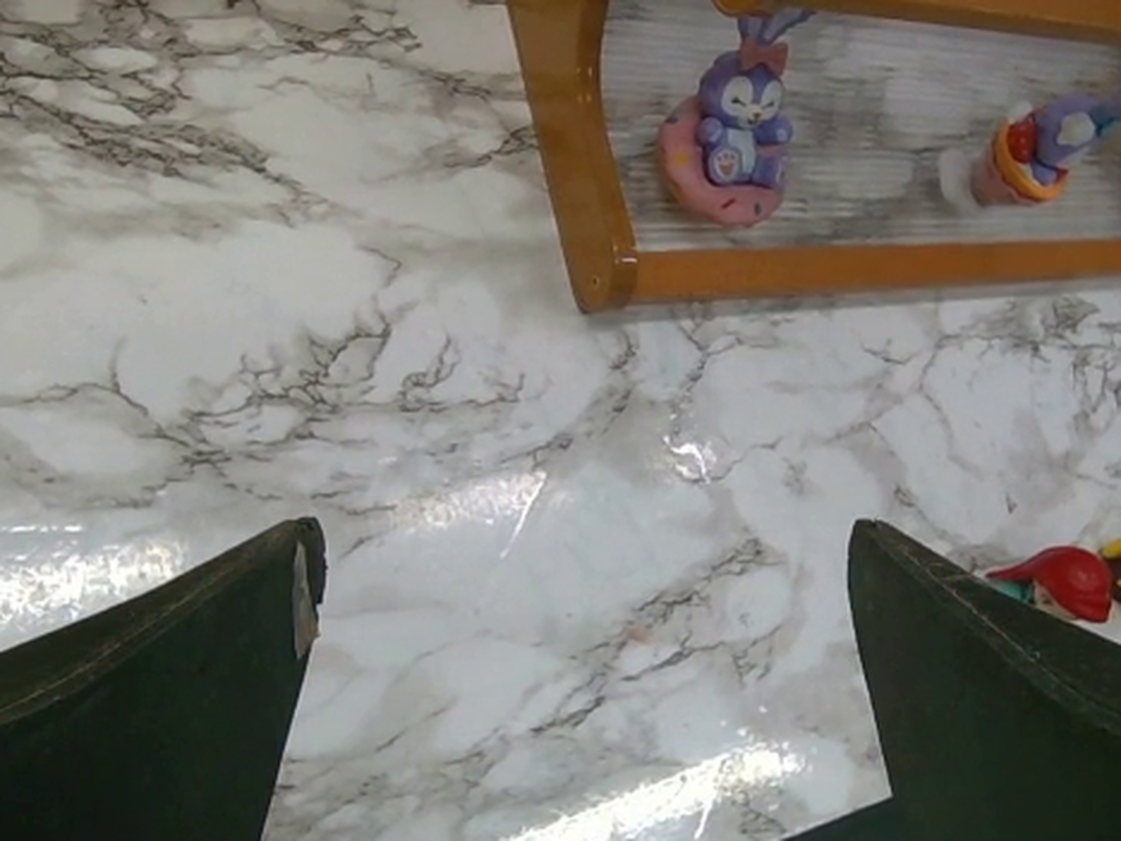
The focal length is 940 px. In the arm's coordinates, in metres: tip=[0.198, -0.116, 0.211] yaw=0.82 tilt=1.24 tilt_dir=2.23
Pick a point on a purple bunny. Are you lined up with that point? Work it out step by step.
Purple bunny: at (741, 94)
Spot straight below the gripper: (361, 650)
Error right in the image ≈ 0.123 m
Error up in the image ≈ 0.220 m
Image right, in the arm's axes = (cos(yaw), sin(yaw)) = (cos(0.82), sin(0.82)) = (0.682, 0.731)
Image up, in the arm's axes = (-sin(yaw), cos(yaw)) = (-0.731, 0.682)
Move = error right × image right + error up × image up = 0.123 × (0.682, 0.731) + 0.220 × (-0.731, 0.682) = (-0.077, 0.240) m
New position = tip + move = (0.198, -0.116) + (-0.077, 0.240) = (0.121, 0.124) m
Distance to move = √((-0.077)² + 0.240²) = 0.252 m
Lined up (within 0.02 m)? 0.252 ≥ 0.02, so no
